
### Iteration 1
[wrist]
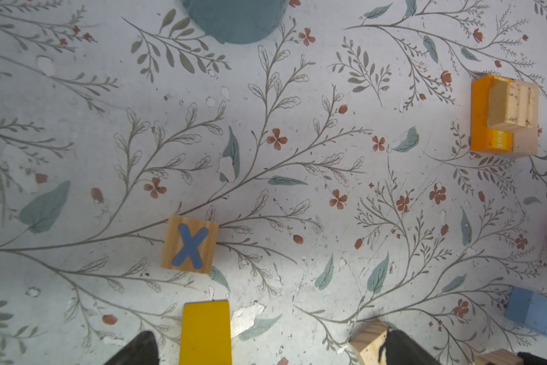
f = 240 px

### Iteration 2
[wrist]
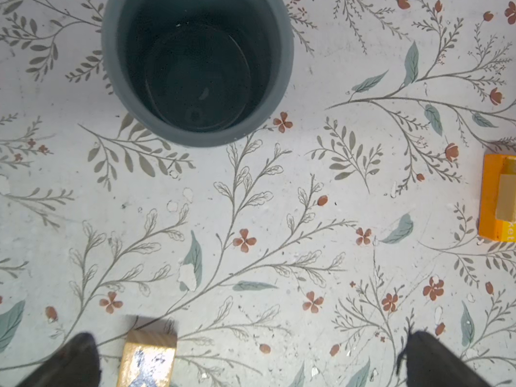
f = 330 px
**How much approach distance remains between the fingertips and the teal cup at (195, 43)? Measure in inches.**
5.7

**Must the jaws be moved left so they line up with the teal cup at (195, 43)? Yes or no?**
Yes

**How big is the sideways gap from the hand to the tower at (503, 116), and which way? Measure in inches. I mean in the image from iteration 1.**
7.2 right

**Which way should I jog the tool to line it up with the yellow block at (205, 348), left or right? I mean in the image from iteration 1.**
left

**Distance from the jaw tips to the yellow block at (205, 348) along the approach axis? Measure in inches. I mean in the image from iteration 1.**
1.3

